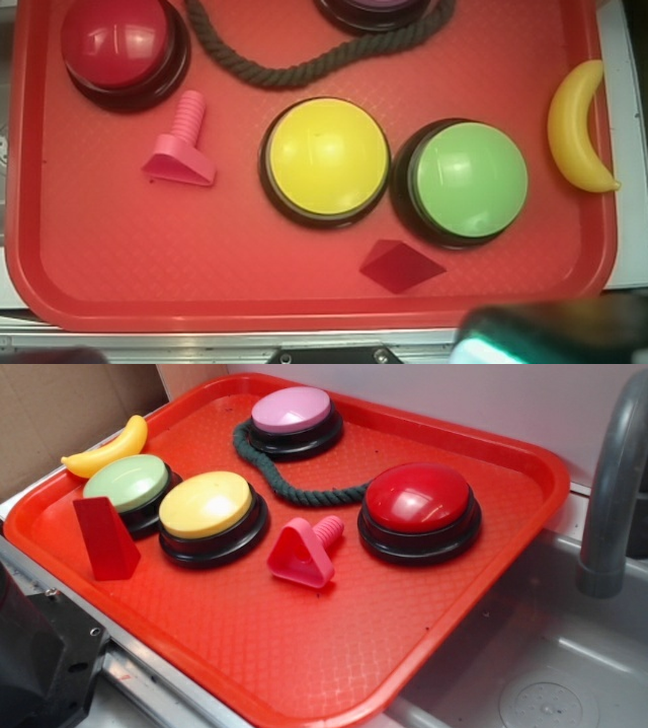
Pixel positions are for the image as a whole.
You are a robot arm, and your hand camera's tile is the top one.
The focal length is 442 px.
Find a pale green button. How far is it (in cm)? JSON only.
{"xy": [468, 179], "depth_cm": 26.7}
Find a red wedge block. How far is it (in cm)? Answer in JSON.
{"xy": [402, 266], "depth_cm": 29.1}
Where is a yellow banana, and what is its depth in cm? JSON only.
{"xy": [582, 128], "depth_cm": 28.3}
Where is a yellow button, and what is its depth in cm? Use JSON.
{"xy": [325, 155], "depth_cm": 27.1}
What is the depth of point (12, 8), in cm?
31.0
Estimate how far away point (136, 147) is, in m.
0.297
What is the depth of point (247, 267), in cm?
29.2
